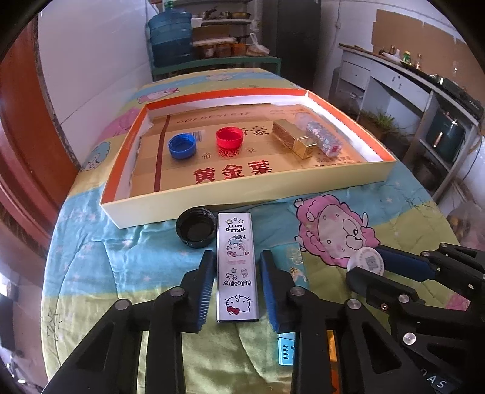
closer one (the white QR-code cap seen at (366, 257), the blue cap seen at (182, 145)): the white QR-code cap
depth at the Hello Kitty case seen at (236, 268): 11 cm
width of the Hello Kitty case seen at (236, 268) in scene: 2 cm
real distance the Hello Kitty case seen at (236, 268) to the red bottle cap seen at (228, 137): 15 cm
